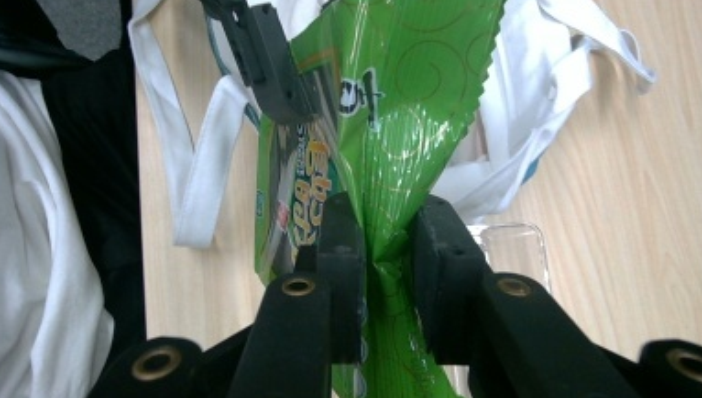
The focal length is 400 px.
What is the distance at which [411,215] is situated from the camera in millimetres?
92

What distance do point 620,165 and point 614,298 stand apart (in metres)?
0.115

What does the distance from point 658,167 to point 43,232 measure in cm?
51.9

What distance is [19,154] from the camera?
1.015 feet

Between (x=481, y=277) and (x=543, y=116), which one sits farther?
(x=543, y=116)

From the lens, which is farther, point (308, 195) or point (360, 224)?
point (308, 195)

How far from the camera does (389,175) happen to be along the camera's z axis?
8.8 cm

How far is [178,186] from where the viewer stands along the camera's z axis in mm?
312

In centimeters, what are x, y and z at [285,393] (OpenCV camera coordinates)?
(-0.8, 2.3, 4.8)

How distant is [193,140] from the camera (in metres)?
0.322

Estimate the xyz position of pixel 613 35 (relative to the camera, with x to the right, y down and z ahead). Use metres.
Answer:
(0.186, -0.116, 0.281)

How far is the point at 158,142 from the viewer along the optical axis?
0.319 meters

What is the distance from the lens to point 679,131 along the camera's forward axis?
361 mm

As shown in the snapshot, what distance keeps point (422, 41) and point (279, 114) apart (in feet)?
0.184

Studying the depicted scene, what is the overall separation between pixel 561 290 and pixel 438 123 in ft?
0.992

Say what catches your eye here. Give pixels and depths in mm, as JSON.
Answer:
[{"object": "foil", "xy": [402, 81], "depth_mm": 82}]

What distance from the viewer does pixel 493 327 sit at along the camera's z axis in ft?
0.208
